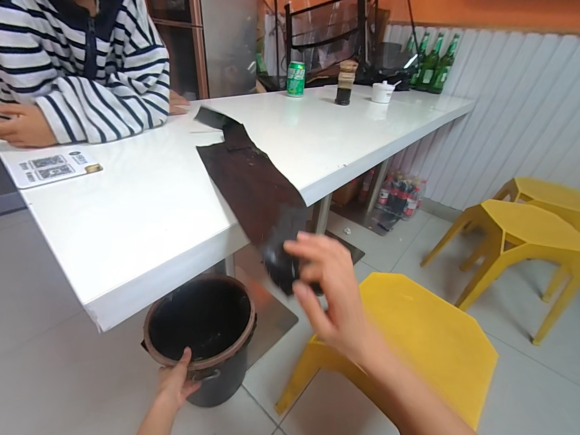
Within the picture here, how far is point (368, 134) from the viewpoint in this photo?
1.080 metres

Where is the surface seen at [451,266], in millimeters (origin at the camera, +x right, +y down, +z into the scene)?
(887, 270, 1380)

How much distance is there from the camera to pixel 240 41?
80.00 inches

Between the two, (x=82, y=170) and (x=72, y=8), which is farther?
(x=72, y=8)

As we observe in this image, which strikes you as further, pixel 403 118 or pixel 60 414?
pixel 403 118

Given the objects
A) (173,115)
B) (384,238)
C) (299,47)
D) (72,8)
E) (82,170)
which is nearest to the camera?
(82,170)

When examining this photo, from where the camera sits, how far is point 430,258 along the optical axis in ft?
4.289

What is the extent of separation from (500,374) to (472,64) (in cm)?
162.1

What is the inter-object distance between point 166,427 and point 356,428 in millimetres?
609

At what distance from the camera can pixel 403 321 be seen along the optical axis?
55.9cm

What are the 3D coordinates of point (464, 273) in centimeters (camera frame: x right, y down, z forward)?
(92.4, 29.8, 132.8)

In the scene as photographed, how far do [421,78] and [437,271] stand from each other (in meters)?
1.177

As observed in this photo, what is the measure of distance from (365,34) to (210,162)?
1.607 meters

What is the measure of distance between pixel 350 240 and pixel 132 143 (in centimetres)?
124.2

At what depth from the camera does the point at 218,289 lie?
897 mm

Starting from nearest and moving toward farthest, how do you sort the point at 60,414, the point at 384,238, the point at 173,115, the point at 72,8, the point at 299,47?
1. the point at 72,8
2. the point at 173,115
3. the point at 60,414
4. the point at 384,238
5. the point at 299,47

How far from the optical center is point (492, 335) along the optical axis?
1.159 m

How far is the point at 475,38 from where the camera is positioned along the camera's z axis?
4.683 feet

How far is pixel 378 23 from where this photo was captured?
4.793ft

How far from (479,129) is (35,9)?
6.361 ft

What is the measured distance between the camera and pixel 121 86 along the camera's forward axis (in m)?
0.508

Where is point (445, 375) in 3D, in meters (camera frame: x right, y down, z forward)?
(0.299, 0.303, 0.481)

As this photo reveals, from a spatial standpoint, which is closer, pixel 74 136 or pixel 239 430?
pixel 74 136
